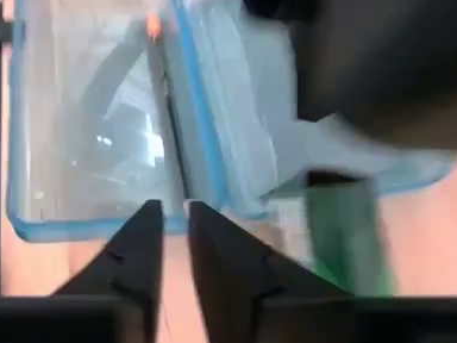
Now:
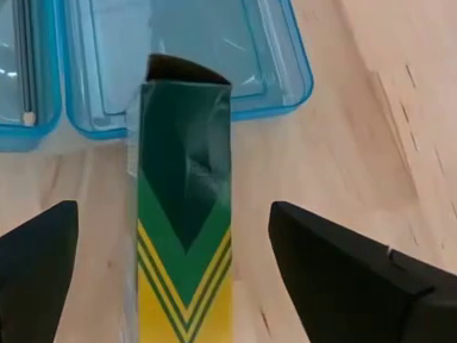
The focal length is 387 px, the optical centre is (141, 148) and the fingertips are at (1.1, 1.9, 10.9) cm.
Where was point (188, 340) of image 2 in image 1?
out of view
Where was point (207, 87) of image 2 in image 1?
[354, 183]
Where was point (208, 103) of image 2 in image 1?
[359, 194]
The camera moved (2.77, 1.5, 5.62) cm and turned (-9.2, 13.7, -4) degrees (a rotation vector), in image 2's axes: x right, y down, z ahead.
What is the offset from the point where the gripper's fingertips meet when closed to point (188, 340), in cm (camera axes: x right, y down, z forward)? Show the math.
Same point in image 1: out of view, so can't triangulate
Depth ≈ 9.8 cm
Right of the camera = (x − centre x) × depth ÷ focal length = (188 − 141) × 9.8 ÷ 387 = 1.2 cm
Down from the camera = (y − centre y) × depth ÷ focal length = (340 − 148) × 9.8 ÷ 387 = 4.9 cm
From the fingertips = (right, down, depth) − fingertips = (1.2, 4.9, 9.8) − (1.1, 1.9, 10.9) = (0.1, 3.0, -1.1) cm
Would closing now pinch that exact spot? no
